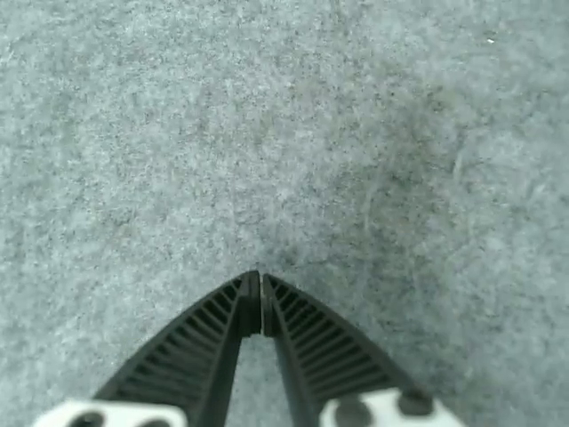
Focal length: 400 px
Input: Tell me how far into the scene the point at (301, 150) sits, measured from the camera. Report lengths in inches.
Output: ~6.3 inches
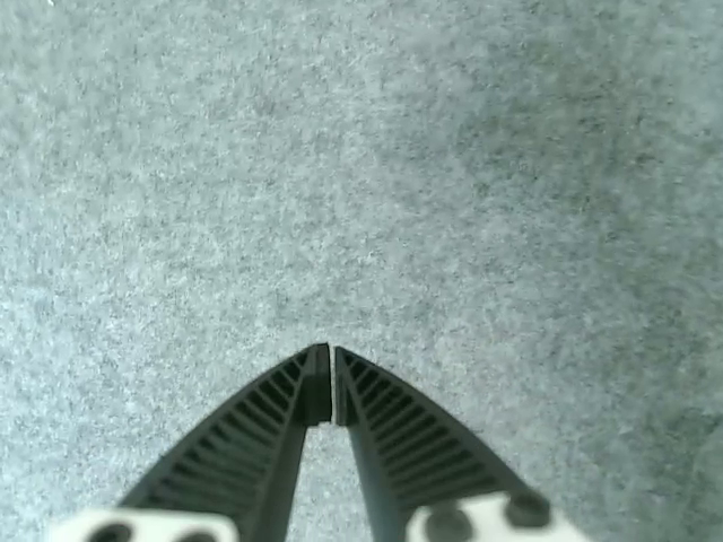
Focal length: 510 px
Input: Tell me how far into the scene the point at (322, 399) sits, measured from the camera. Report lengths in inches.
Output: ~4.9 inches
